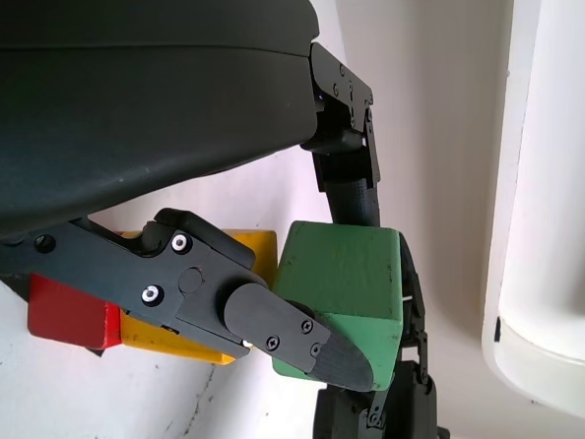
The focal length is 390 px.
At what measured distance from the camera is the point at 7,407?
5.31 inches

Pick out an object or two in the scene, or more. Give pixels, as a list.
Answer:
- yellow block (174, 337)
- green block (343, 294)

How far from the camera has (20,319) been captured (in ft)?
0.455

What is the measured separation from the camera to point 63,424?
15.4 cm

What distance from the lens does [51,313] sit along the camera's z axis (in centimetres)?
13.7
